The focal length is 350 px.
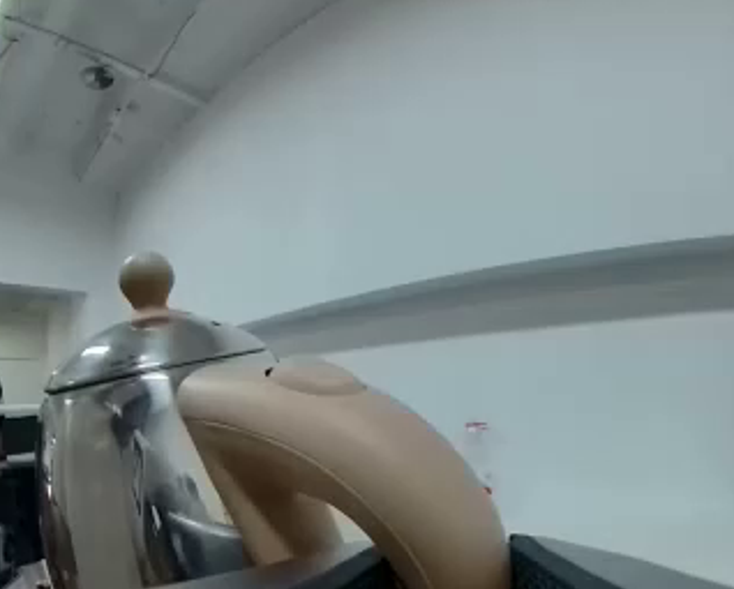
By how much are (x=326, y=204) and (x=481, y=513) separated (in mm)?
1278

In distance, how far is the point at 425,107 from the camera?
43.22 inches

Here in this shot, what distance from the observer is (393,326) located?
1.211 meters

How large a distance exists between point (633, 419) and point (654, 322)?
0.269 m

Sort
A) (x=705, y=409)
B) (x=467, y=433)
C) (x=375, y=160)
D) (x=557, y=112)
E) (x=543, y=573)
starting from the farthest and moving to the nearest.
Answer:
(x=375, y=160) > (x=467, y=433) > (x=557, y=112) > (x=705, y=409) > (x=543, y=573)

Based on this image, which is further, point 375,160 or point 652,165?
point 375,160

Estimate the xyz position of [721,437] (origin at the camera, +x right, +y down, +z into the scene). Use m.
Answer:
(0.870, 0.323, 0.527)

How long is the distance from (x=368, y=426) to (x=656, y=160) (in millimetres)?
945

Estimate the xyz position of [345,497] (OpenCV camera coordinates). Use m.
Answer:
(-0.008, 0.050, 0.079)

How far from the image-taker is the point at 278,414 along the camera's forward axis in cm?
8.9

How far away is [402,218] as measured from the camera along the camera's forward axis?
3.490 feet

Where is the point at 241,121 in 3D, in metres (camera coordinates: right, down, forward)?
(-0.675, -0.904, 1.839)

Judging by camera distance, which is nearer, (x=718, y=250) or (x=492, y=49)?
(x=718, y=250)

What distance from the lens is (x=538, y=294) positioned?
0.914 metres

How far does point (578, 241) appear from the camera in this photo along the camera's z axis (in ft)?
2.397

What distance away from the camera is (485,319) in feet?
3.294

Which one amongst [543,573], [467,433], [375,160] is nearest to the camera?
[543,573]

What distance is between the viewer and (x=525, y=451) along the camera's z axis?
856 millimetres

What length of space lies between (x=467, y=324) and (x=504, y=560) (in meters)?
1.002

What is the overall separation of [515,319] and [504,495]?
542mm

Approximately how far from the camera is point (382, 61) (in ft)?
4.175

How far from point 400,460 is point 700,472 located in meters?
1.019

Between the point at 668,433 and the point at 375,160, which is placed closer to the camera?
the point at 668,433
